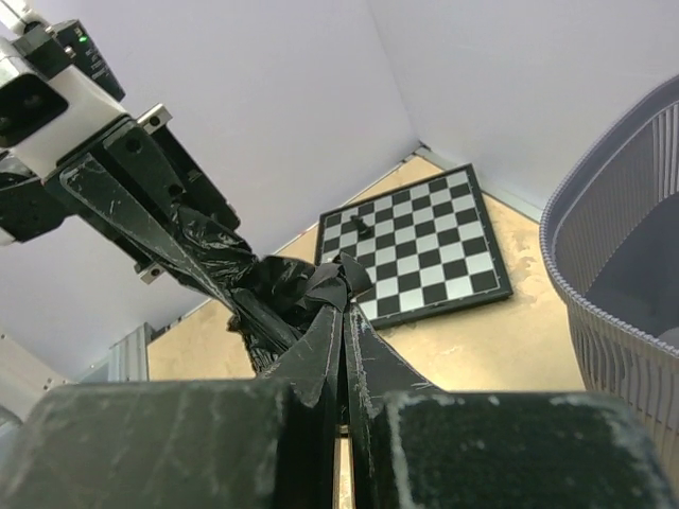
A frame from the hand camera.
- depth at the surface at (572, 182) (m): 0.27
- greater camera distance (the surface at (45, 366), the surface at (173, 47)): surface at (173, 47)
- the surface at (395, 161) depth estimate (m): 0.96
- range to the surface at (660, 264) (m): 0.36
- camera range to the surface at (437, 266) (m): 0.64
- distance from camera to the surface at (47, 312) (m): 0.82
